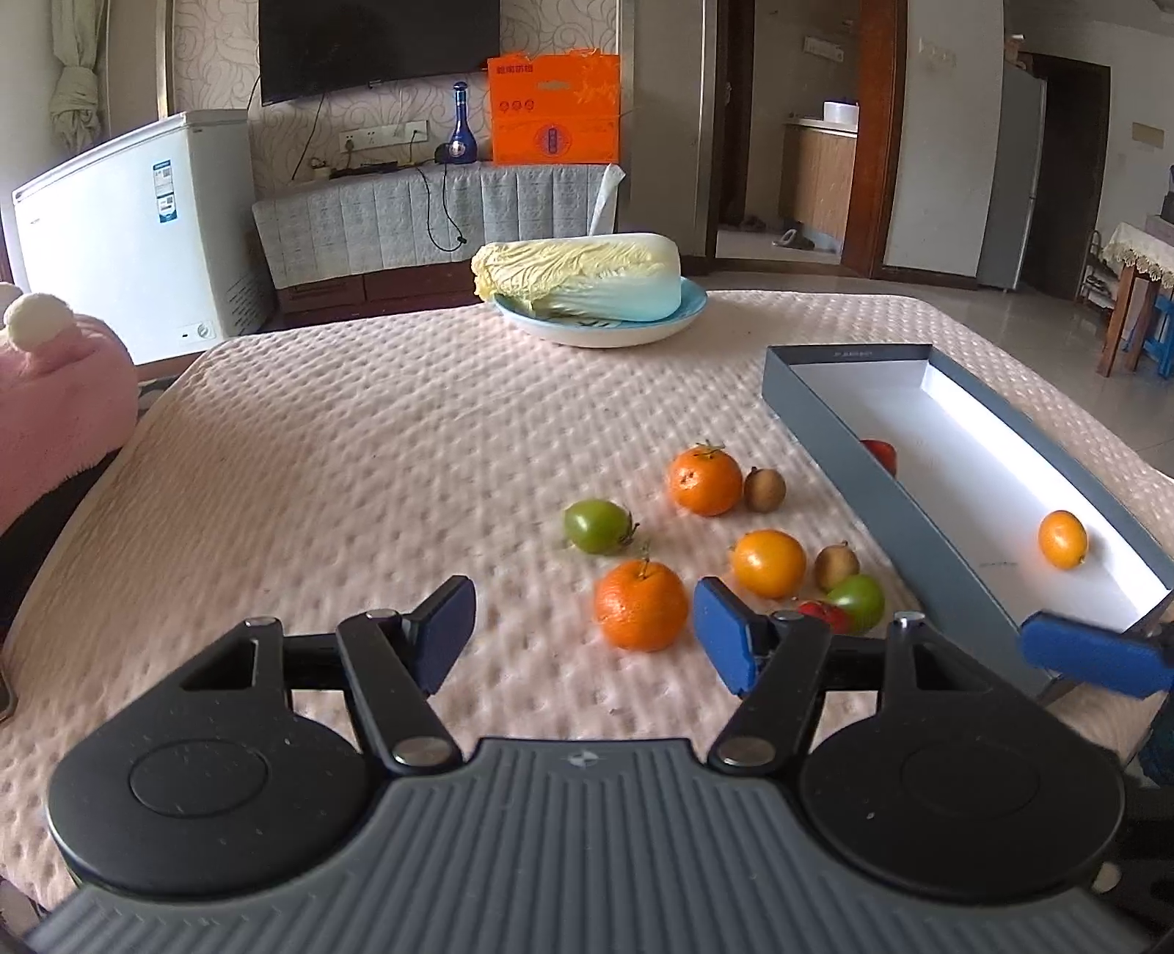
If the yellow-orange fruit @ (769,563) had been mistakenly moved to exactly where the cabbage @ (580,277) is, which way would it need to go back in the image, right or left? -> right
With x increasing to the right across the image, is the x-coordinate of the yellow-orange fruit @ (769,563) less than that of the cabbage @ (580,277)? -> no
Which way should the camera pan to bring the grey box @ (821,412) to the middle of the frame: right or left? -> right
